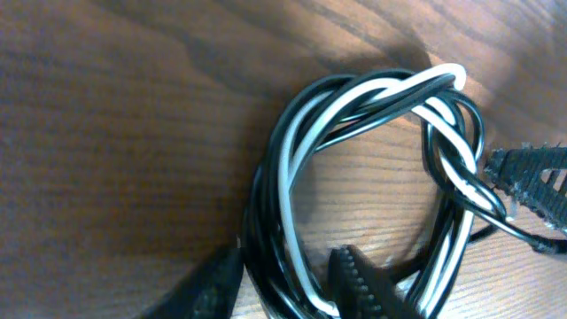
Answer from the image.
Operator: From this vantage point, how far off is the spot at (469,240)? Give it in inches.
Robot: ~6.9 in
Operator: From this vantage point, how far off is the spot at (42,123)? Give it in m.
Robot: ~0.070 m
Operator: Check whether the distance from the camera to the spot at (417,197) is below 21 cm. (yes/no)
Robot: Yes
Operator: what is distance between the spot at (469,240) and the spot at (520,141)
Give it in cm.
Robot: ~7.8 cm
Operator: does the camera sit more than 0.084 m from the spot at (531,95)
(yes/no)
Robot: Yes
